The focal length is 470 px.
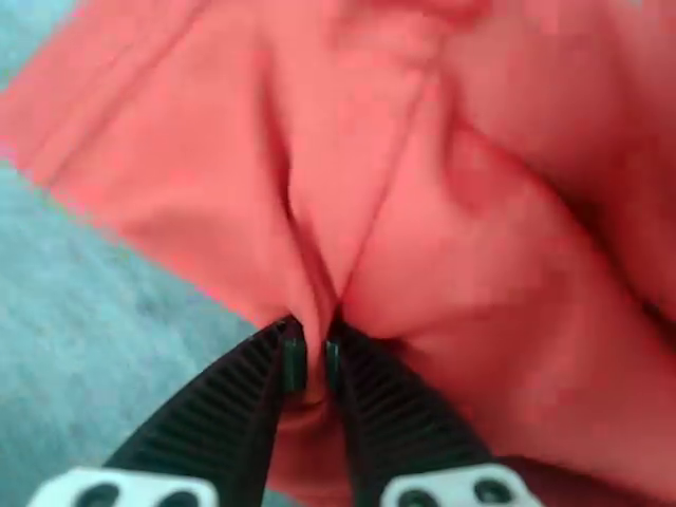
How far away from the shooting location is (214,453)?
0.084 m

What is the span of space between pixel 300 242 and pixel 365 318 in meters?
0.025

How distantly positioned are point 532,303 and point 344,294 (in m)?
0.046

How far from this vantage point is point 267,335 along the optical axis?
116 millimetres

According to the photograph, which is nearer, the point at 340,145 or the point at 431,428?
the point at 431,428

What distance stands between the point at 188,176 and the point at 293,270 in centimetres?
3.4

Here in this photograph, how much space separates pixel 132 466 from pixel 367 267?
6.4cm

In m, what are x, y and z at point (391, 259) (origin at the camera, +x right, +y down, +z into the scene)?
(0.010, 0.001, 0.116)

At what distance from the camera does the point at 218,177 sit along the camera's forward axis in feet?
0.376

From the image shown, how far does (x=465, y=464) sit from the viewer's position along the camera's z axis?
8.2 cm

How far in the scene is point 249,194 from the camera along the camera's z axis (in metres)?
0.115

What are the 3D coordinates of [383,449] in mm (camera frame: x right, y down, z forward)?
(6, 35, 85)

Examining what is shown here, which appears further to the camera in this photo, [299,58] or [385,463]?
[299,58]

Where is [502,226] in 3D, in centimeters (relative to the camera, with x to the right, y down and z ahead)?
(3.6, -0.6, 11.3)

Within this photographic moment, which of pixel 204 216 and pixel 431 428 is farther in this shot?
pixel 204 216

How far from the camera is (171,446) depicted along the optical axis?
8.4 centimetres

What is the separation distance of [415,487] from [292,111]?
8.7cm

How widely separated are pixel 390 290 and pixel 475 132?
0.144 feet

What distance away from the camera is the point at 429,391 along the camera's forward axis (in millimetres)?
100

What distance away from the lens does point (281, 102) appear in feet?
0.384

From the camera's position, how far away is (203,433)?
88 mm
